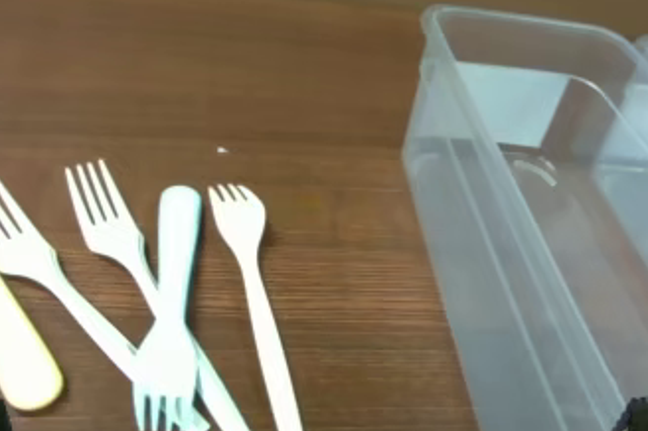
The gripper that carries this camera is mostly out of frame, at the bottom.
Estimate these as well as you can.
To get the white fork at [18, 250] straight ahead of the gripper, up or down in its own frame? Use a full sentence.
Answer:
For pointing at the white fork at [18, 250], the required vertical shift in the gripper's own frame is down.
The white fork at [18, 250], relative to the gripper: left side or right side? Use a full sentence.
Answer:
Measured against the claw, the white fork at [18, 250] lies left.
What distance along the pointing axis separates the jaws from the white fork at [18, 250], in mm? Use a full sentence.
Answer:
The gripper's remaining advance to be level with the white fork at [18, 250] is 194 mm.
